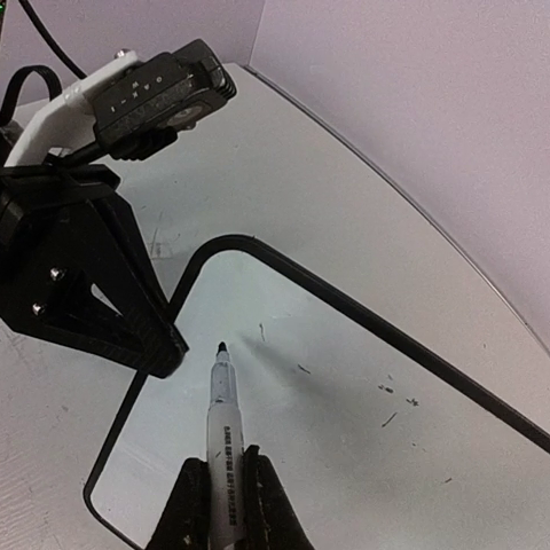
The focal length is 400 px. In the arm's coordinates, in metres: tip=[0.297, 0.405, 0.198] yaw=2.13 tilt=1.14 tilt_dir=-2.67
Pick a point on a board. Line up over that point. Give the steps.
Board: at (359, 424)
Spot straight below the gripper: (233, 474)
Offset right in the image ~ 0.059 m
Offset up in the image ~ 0.024 m
Image right, in the arm's axes = (cos(yaw), sin(yaw)) = (cos(2.13), sin(2.13)) = (-0.531, 0.848)
Image up, in the arm's axes = (-sin(yaw), cos(yaw)) = (-0.848, -0.531)
Move = offset right * image right + offset up * image up = 0.059 * (-0.531, 0.848) + 0.024 * (-0.848, -0.531) = (-0.052, 0.037) m
New position = tip + move = (0.297, 0.405) + (-0.052, 0.037) = (0.245, 0.442) m
Length of the move = sqrt((-0.052)**2 + 0.037**2) = 0.064 m
Lined up before the move (within 0.02 m)? 0.064 >= 0.02, so no
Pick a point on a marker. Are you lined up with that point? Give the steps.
Marker: at (219, 413)
Spot straight below the gripper: (233, 474)
Offset right in the image ~ -0.003 m
Offset up in the image ~ 0.018 m
Image right, in the arm's axes = (cos(yaw), sin(yaw)) = (cos(2.13), sin(2.13)) = (-0.531, 0.848)
Image up, in the arm's axes = (-sin(yaw), cos(yaw)) = (-0.848, -0.531)
Move = offset right * image right + offset up * image up = -0.003 * (-0.531, 0.848) + 0.018 * (-0.848, -0.531) = (-0.014, -0.012) m
New position = tip + move = (0.297, 0.405) + (-0.014, -0.012) = (0.283, 0.393) m
Length of the move = sqrt((-0.014)**2 + (-0.012)**2) = 0.018 m
Lined up (within 0.02 m)? 0.018 < 0.02, so yes
